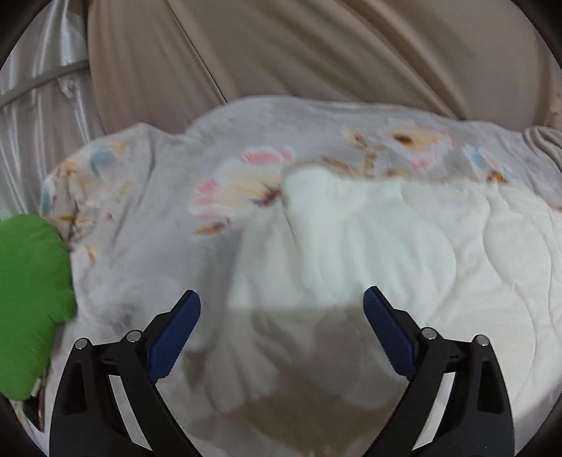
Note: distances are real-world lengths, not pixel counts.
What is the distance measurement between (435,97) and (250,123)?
1.398 ft

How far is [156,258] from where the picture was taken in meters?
0.245

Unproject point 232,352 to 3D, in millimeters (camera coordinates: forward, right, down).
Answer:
(136, -35, 90)

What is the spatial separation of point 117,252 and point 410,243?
37.1 centimetres

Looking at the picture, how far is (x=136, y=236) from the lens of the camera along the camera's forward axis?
27.4 cm

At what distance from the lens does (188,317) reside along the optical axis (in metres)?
0.095

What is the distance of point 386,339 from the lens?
0.266 ft

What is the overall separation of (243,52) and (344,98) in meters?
0.241

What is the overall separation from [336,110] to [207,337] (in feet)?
1.497

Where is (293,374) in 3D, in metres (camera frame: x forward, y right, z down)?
(0.118, 0.009, 0.096)

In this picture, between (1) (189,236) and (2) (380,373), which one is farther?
(1) (189,236)

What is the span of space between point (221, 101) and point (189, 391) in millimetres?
533

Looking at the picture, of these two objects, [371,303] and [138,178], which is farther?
[138,178]

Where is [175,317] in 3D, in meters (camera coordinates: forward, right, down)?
(0.082, -0.047, 0.040)

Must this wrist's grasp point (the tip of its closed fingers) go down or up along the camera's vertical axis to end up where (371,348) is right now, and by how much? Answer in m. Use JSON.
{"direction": "down", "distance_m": 0.043}

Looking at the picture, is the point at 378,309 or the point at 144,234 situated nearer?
the point at 378,309

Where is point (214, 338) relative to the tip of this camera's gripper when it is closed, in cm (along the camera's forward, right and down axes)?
(3.1, -5.7, 5.9)

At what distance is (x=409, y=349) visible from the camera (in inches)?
2.44

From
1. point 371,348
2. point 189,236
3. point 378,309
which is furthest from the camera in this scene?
point 189,236

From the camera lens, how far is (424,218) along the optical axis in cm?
15.1

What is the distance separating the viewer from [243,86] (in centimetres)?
40.1

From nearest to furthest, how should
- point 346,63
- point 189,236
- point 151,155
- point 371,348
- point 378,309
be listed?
point 378,309, point 371,348, point 189,236, point 346,63, point 151,155

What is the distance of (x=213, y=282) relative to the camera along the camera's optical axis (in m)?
0.208

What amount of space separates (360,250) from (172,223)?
0.838 ft

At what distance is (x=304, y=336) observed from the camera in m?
0.132

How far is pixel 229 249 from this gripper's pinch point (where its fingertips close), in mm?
119

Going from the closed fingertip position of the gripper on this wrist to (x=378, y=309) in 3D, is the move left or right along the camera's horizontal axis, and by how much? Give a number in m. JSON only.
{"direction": "right", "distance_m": 0.049}
